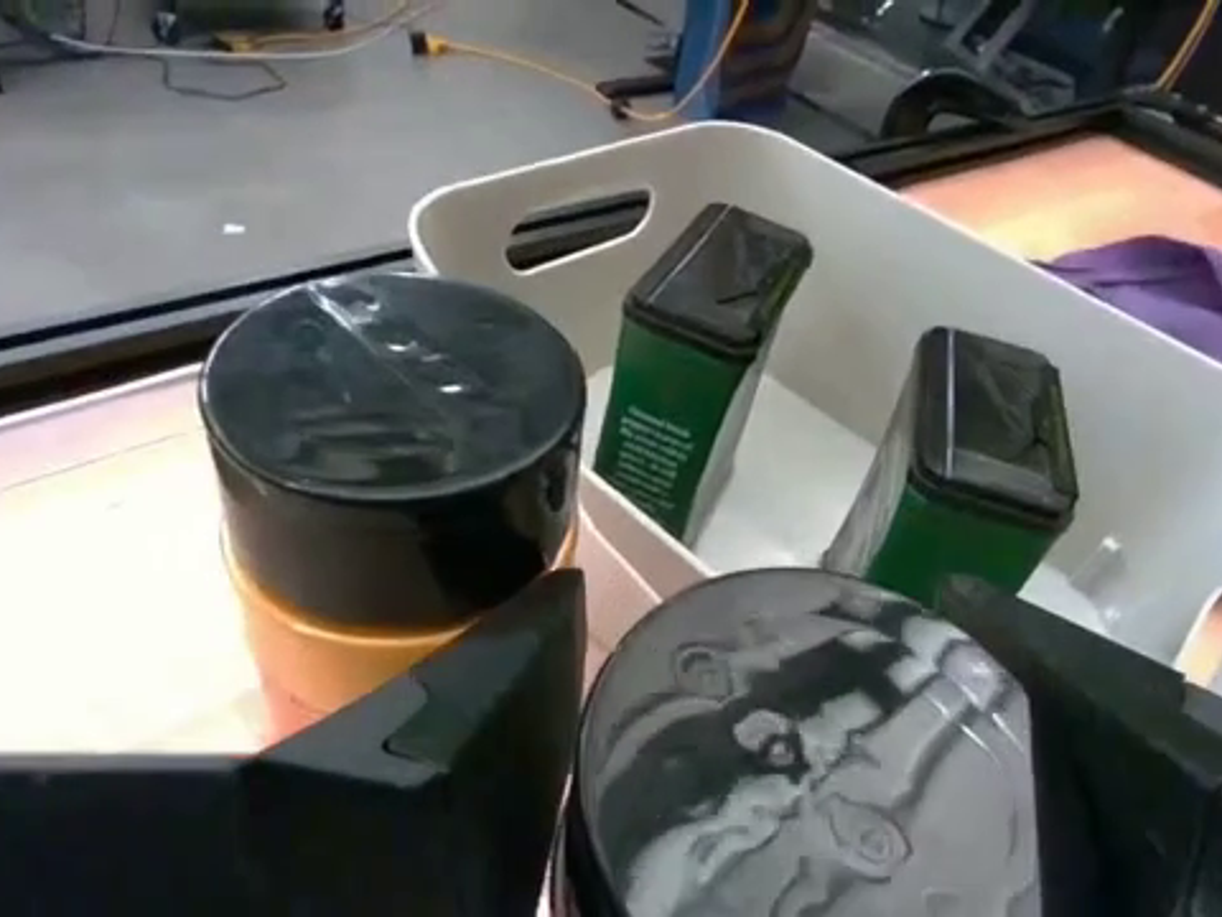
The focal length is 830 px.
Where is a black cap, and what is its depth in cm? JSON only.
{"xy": [390, 513], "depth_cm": 9.0}
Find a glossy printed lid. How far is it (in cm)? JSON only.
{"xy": [810, 742], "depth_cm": 7.8}
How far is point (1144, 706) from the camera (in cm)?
6.8
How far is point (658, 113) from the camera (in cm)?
262.2
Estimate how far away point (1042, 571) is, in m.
0.256
